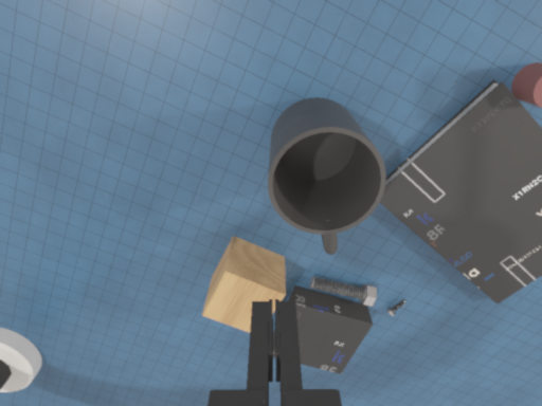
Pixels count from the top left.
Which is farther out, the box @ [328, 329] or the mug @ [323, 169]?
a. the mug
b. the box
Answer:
b. the box
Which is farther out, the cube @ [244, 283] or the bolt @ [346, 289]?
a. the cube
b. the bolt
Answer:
b. the bolt
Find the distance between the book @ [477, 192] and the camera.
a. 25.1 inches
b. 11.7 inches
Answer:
b. 11.7 inches
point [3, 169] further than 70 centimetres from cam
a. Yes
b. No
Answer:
b. No
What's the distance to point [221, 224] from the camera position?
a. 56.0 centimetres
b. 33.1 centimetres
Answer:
b. 33.1 centimetres
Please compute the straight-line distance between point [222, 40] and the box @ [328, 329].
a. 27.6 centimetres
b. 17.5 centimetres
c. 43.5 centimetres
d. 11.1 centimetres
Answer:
a. 27.6 centimetres
